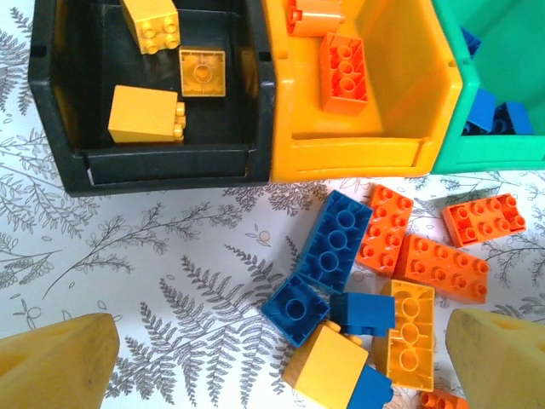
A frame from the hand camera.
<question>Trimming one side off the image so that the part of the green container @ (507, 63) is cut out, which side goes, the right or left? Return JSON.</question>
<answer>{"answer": "right"}</answer>
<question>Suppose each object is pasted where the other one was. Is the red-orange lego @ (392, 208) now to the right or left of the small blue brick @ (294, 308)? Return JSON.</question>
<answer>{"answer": "left"}</answer>
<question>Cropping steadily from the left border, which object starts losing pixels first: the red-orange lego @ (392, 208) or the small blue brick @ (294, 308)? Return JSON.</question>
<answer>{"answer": "the small blue brick"}</answer>
